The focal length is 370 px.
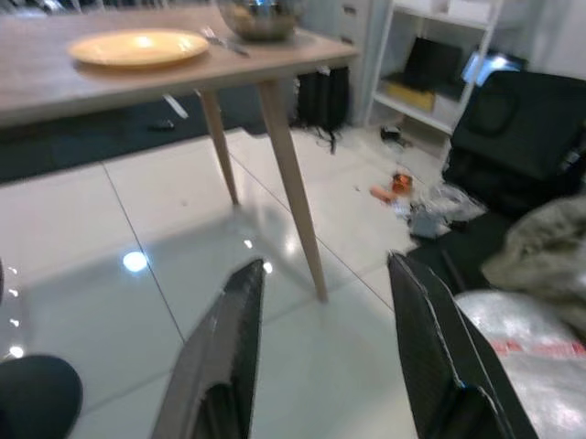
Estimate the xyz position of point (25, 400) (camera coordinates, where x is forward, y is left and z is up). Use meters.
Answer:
(0.812, 0.595, -0.399)

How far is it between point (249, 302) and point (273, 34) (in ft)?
2.268

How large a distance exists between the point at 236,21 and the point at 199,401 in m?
0.729

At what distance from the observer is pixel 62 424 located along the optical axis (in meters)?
0.783

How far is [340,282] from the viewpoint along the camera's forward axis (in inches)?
44.47

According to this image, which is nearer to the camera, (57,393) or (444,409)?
(444,409)

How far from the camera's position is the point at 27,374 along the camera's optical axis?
854 mm

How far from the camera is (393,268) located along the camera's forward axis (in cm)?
10.8

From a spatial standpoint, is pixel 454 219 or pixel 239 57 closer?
pixel 239 57

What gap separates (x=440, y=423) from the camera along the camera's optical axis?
7.4 centimetres

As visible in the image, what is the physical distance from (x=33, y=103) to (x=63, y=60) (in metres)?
0.200

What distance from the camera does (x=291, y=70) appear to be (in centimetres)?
59.6

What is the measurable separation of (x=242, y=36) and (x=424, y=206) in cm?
98.6

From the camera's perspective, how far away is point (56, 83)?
484 mm

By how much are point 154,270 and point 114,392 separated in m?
0.383

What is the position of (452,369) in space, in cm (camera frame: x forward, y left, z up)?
(6.9, -2.9, -2.8)

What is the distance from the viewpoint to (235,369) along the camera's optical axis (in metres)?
0.072

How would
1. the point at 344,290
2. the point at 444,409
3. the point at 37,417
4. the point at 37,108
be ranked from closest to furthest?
the point at 444,409, the point at 37,108, the point at 37,417, the point at 344,290

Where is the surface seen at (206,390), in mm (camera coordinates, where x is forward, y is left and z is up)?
(66, 16, -31)

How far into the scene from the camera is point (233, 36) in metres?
0.737

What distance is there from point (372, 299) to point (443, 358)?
1044 mm

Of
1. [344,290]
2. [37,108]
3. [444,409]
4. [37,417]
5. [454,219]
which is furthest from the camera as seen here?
[454,219]

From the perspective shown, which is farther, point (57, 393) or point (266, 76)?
point (57, 393)
